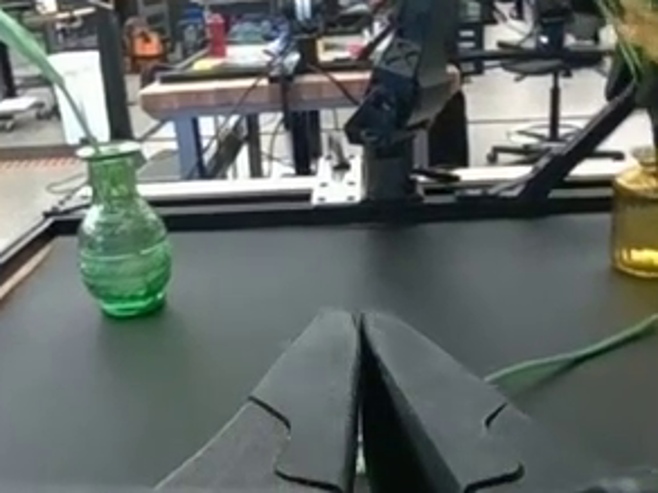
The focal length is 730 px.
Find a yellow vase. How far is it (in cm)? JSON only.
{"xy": [654, 190], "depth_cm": 56.2}
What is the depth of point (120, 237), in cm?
58.8
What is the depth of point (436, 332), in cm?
53.7
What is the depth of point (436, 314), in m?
0.564
